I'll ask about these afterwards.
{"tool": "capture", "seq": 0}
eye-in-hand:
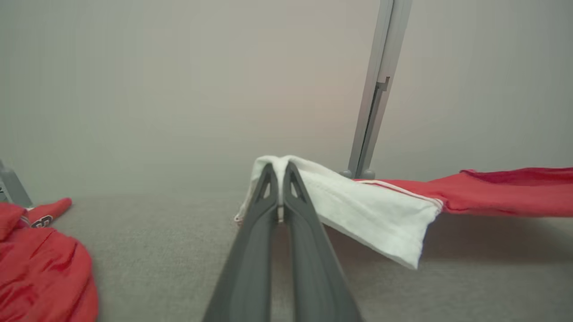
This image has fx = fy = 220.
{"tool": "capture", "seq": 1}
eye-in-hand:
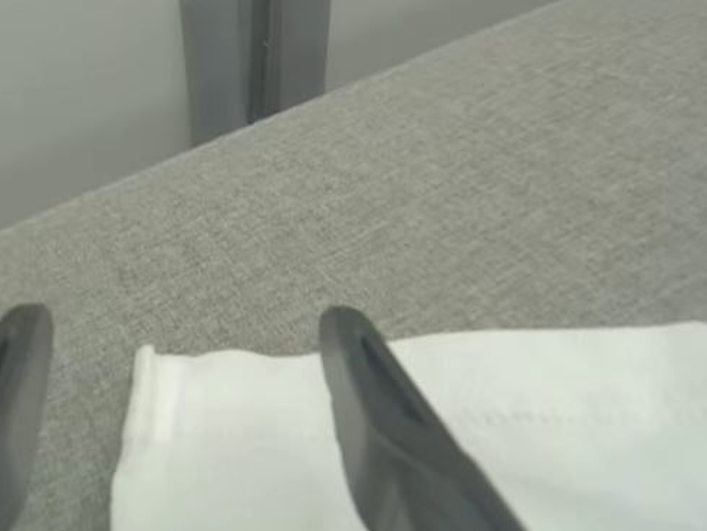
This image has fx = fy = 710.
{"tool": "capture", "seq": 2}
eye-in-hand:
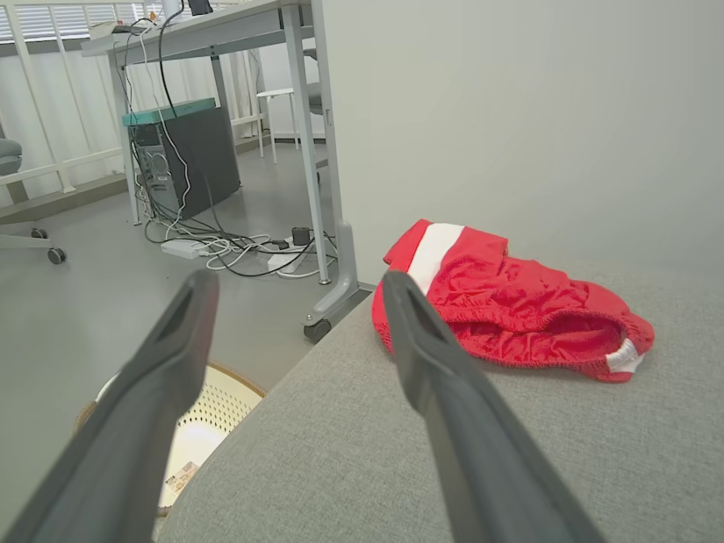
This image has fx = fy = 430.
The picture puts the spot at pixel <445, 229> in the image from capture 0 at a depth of 0.263 metres.
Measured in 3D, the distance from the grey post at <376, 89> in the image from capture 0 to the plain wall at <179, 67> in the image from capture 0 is 0.469 metres.
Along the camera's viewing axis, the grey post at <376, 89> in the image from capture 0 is 0.545 metres out.
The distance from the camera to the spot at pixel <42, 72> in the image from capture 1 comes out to 0.389 metres.
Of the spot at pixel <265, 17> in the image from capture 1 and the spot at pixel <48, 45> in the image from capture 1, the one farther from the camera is the spot at pixel <265, 17> in the image from capture 1.
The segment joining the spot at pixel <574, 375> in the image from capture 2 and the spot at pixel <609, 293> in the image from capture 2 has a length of 0.107 metres.
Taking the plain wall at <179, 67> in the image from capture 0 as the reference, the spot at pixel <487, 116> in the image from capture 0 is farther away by 0.106 metres.
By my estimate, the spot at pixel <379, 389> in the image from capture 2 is 0.353 metres from the camera.
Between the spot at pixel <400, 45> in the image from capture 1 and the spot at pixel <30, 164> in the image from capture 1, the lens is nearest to the spot at pixel <30, 164> in the image from capture 1.
